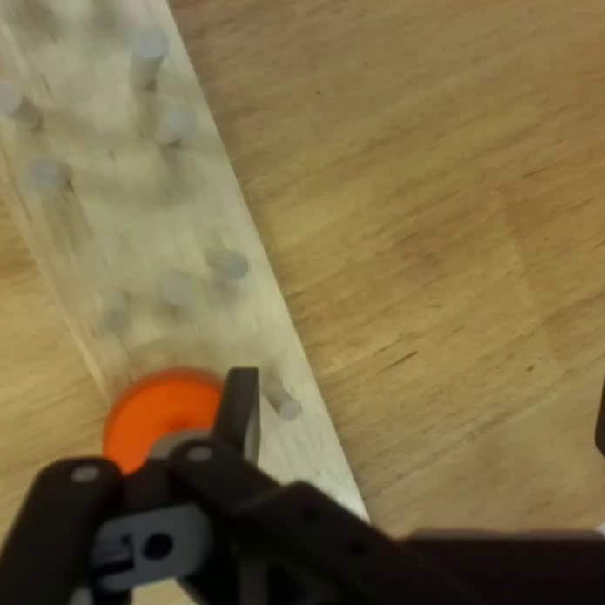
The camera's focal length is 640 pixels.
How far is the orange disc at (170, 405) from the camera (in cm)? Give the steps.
Physical span ≈ 3.4 cm
Edge pixels: (102, 444), (218, 379)
Span in the image = √((218 − 102)² + (444 − 379)²) = 133 px
Depth = focal length × physical span / span in the image = 640 × 3.4 / 133 = 16.4 cm
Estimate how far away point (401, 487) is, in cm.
20.9
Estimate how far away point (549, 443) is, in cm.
22.4
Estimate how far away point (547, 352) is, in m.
0.216
